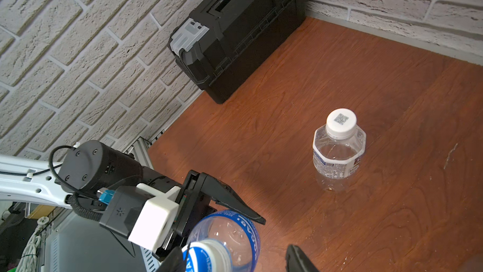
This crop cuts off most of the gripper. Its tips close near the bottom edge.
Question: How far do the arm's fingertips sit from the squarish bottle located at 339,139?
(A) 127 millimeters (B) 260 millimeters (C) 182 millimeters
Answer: C

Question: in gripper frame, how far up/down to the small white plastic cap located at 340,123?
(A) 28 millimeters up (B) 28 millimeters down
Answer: A

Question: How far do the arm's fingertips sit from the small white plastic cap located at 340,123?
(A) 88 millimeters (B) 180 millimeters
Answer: B

